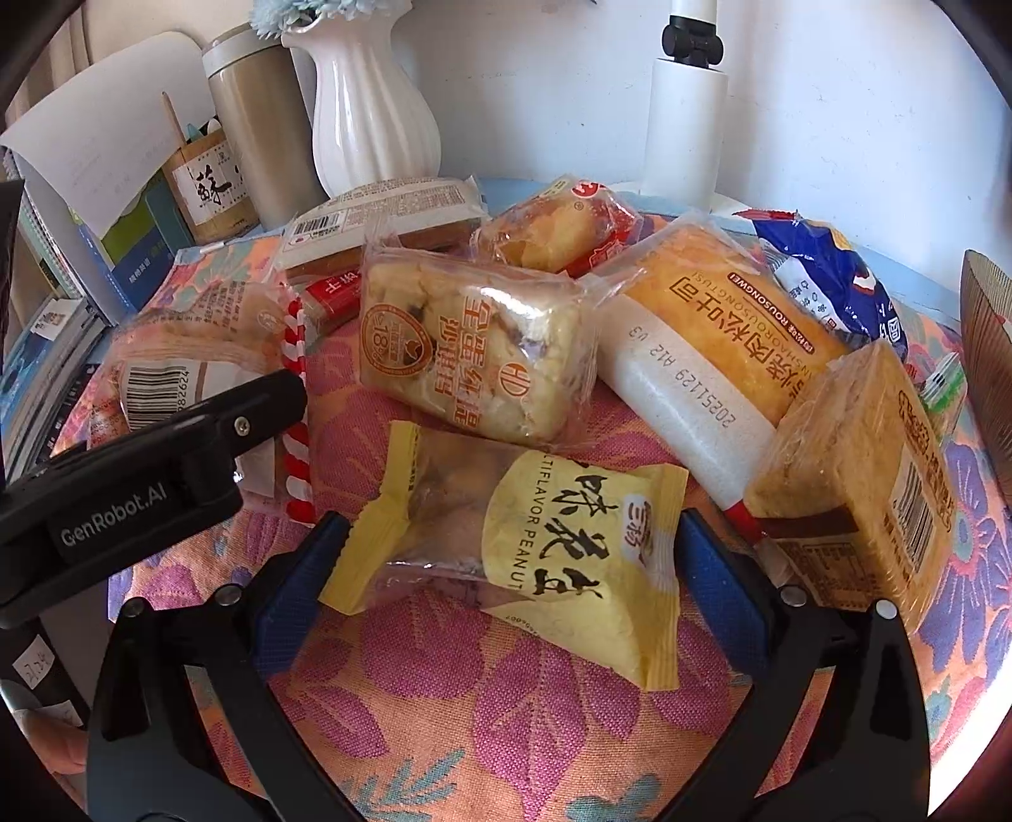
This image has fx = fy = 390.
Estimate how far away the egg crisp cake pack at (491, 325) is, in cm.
11.5
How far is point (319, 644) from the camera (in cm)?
9.2
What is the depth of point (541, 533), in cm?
8.7
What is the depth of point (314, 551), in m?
0.082
